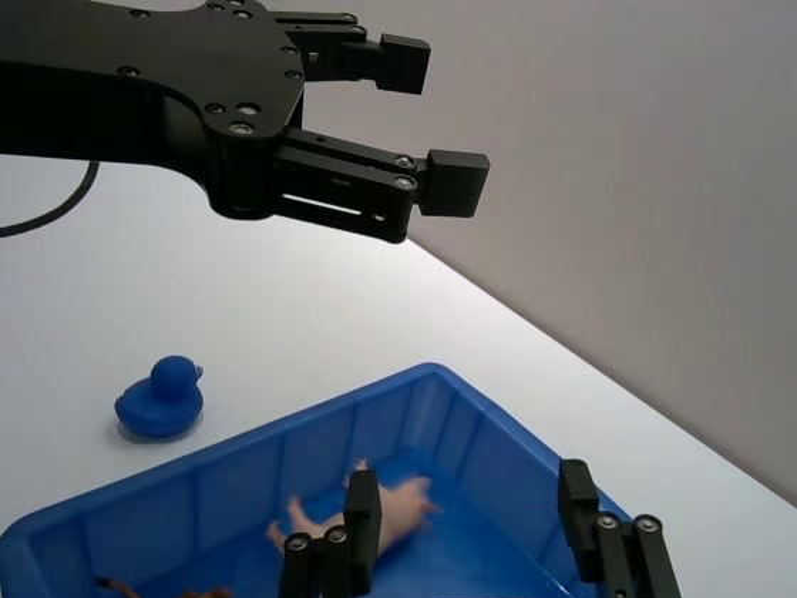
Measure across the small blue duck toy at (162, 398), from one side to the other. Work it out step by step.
Physical size ≈ 4.1 cm
Opposite edges: (145, 379), (188, 429)
Apparent size = √((188 - 145)² + (429 - 379)²) = 66 px
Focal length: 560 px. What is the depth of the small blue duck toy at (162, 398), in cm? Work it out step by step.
Distance = focal length × physical size / apparent size = 560 × 4.1 / 66 = 34.8 cm
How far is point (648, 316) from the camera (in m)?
0.51
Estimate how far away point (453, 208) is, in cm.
17.0
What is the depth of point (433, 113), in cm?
62.0
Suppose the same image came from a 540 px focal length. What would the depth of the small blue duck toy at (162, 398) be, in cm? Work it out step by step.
Distance = focal length × physical size / apparent size = 540 × 4.1 / 66 = 33.5 cm
